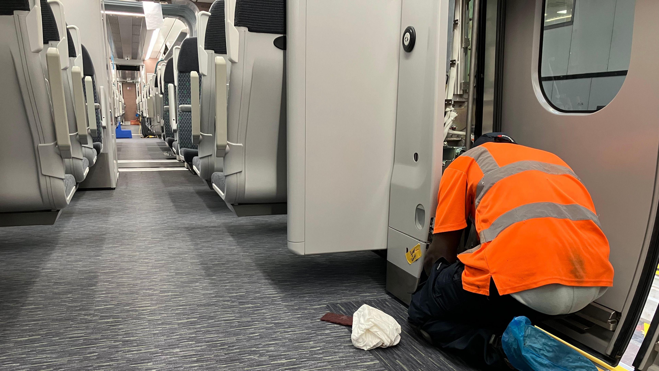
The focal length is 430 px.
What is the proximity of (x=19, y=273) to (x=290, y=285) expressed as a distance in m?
1.53

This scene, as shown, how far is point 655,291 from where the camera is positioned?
1.55 meters

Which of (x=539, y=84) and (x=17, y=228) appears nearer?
(x=539, y=84)

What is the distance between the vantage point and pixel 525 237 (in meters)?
1.43

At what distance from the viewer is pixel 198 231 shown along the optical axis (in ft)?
11.4

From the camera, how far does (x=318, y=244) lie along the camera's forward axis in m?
2.09

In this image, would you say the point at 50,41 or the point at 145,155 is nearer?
the point at 50,41

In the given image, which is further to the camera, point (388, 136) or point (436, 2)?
point (388, 136)

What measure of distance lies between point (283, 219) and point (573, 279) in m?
2.82

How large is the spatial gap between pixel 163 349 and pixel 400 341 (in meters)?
0.91

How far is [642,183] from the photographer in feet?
5.05

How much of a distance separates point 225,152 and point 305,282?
35.4 inches

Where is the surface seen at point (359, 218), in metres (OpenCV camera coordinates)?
(0.15, 0.16, 2.15)

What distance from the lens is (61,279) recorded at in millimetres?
2336

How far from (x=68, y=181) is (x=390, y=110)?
178cm

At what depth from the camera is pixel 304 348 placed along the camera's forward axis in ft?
5.43

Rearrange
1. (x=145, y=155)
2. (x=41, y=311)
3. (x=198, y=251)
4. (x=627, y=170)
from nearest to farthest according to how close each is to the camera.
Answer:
(x=627, y=170), (x=41, y=311), (x=198, y=251), (x=145, y=155)

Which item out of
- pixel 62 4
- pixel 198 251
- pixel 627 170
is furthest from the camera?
pixel 62 4

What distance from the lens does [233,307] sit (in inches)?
79.7

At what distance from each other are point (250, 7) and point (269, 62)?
29 cm

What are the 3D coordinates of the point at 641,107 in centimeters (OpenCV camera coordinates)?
(110, -28, 153)

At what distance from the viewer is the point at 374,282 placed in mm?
2393

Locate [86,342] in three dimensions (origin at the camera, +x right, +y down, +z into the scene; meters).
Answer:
(-0.93, 0.60, 1.66)
